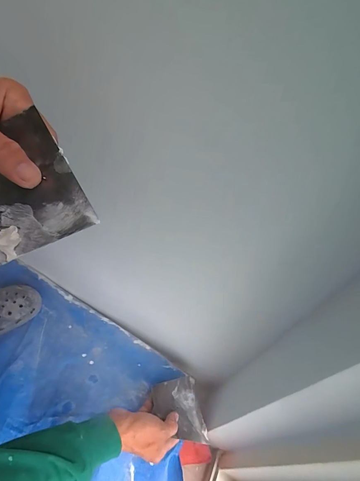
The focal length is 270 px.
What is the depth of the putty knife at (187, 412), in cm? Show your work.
Opposite edges: (184, 375), (202, 444)
Actual size across the line of sight ≈ 12.3 cm
Size in the image = √((202 - 184)² + (444 - 375)²) = 71 px
Distance = focal length × actual size / size in the image = 270 × 12.3 / 71 = 46.8 cm
